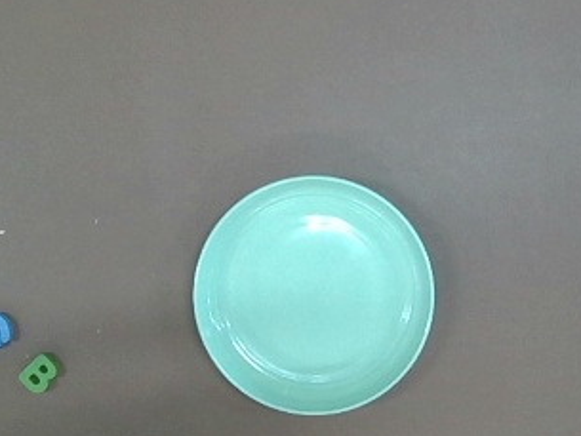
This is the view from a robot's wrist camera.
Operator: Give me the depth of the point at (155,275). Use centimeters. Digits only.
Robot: 63.9
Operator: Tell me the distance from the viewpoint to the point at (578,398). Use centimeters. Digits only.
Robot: 60.9
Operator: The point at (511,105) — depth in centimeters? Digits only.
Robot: 61.3
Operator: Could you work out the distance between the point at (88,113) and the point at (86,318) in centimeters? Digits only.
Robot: 17.5
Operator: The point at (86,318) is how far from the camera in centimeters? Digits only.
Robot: 64.4
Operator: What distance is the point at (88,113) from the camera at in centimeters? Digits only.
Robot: 64.2
